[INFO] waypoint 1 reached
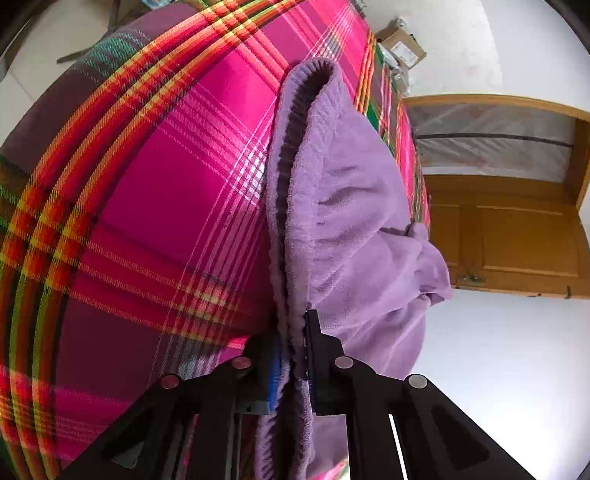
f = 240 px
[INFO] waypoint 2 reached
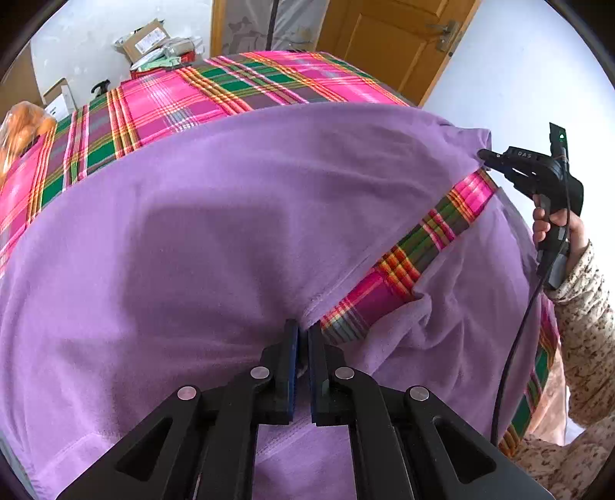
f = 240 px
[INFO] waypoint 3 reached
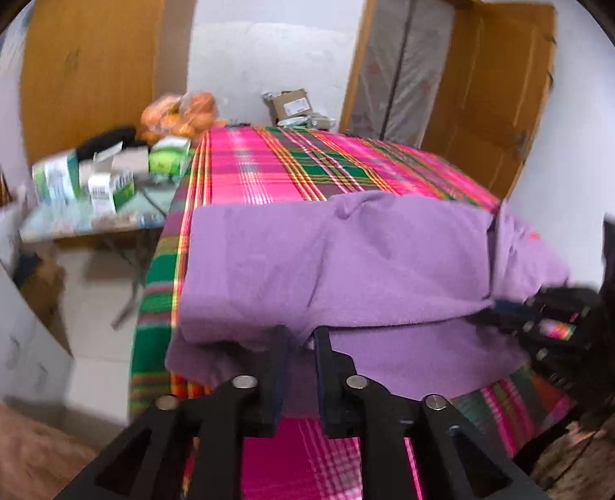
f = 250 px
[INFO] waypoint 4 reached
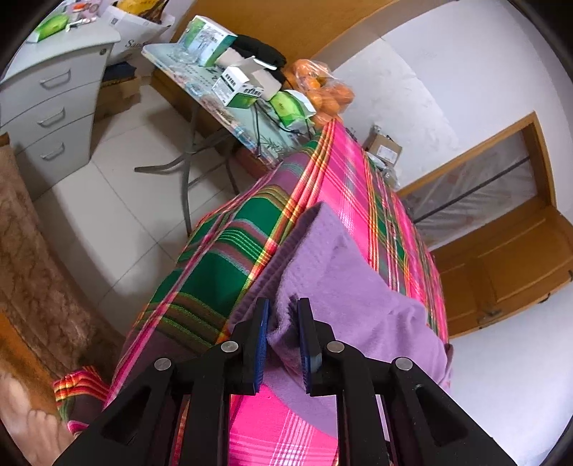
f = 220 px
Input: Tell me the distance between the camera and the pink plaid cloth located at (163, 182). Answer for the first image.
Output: Roughly 76 millimetres.
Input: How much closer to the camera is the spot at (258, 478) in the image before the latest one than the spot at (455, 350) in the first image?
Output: 1010 millimetres.
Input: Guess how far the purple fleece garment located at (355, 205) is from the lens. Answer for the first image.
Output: Roughly 153 millimetres.
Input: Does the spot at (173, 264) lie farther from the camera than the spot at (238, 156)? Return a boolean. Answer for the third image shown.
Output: False
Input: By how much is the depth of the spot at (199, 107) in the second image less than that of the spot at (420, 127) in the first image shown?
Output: 1239 millimetres.
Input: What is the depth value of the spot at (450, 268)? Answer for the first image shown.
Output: Roughly 1197 millimetres.
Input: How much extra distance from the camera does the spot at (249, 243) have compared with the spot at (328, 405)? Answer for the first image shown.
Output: Roughly 48 millimetres.
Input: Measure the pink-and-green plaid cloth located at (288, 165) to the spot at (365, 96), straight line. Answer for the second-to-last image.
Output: Roughly 1645 millimetres.
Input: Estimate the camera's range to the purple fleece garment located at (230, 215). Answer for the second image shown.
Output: Roughly 157 millimetres.
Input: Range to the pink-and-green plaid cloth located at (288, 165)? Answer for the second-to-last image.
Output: Roughly 398 millimetres.
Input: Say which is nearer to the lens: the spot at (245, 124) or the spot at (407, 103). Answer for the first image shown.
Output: The spot at (245, 124).
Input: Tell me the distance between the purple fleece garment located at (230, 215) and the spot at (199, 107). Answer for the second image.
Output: Roughly 180 millimetres.
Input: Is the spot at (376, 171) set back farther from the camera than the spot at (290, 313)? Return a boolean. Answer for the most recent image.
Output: True
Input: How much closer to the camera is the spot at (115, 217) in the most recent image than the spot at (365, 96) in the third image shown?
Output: 939 millimetres.
